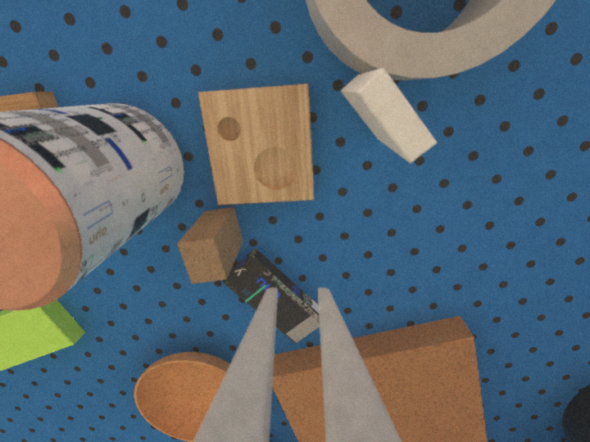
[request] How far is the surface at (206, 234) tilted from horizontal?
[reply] 90°
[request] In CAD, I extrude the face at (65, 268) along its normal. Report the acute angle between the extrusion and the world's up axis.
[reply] 45°
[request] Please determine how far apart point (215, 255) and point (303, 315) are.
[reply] 9.6cm
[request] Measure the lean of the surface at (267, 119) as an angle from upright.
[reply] 90°
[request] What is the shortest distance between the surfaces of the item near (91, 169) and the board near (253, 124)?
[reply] 2.0cm
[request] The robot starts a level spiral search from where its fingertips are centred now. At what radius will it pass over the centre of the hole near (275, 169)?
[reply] 2.6cm
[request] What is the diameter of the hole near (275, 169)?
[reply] 2.7cm
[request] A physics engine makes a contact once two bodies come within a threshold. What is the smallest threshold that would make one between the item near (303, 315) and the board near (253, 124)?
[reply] 3.8cm
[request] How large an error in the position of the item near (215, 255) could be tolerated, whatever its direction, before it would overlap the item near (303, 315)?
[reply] 1.0cm
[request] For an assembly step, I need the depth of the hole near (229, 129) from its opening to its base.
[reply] 0.7cm
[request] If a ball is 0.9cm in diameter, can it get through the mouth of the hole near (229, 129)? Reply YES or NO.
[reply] YES
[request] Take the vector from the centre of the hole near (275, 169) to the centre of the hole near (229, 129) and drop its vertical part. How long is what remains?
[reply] 3.6cm
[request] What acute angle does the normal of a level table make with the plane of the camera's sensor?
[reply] 67°
